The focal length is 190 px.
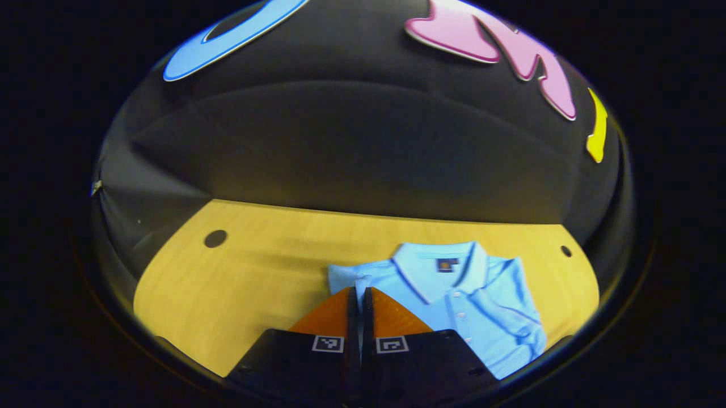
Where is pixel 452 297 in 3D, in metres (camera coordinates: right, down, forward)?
(0.112, 0.133, 0.195)

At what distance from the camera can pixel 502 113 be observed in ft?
0.494

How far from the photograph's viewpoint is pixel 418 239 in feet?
0.949

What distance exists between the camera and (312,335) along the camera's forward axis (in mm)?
63

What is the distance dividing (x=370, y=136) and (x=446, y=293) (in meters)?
0.246

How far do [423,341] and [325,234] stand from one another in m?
0.248

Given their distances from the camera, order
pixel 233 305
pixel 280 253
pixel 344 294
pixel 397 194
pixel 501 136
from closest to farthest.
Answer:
pixel 344 294 < pixel 233 305 < pixel 501 136 < pixel 280 253 < pixel 397 194

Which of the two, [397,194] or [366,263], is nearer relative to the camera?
[366,263]

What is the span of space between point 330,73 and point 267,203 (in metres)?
0.282

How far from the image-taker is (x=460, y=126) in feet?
0.586

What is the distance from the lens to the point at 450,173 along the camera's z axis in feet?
0.786

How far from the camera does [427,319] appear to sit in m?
0.171

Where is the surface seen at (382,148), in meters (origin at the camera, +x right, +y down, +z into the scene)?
(0.019, -0.083, 0.215)

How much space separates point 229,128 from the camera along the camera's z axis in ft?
0.576

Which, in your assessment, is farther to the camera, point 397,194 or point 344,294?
point 397,194

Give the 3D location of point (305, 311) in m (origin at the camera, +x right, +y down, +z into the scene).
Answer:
(-0.069, 0.133, 0.168)

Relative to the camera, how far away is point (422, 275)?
0.757ft

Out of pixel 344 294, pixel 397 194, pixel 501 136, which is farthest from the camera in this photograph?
pixel 397 194

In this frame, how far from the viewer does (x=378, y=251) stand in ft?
0.867

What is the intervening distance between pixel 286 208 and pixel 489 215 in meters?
0.409

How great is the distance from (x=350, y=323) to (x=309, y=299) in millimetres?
127

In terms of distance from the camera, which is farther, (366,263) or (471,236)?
(471,236)

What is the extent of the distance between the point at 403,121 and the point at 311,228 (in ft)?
0.753
